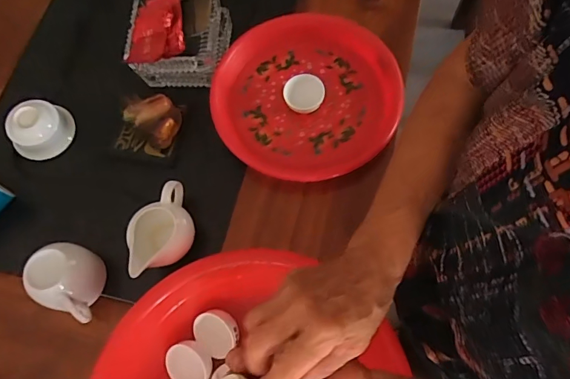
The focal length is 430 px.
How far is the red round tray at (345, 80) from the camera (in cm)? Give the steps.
Endpoints: (209, 97), (404, 97)
Actual span ≈ 26.7 cm
Apparent span = 404 - 209 = 195 px
Distance from the camera = focal length × actual span / apparent span = 430 × 26.7 / 195 = 58.9 cm
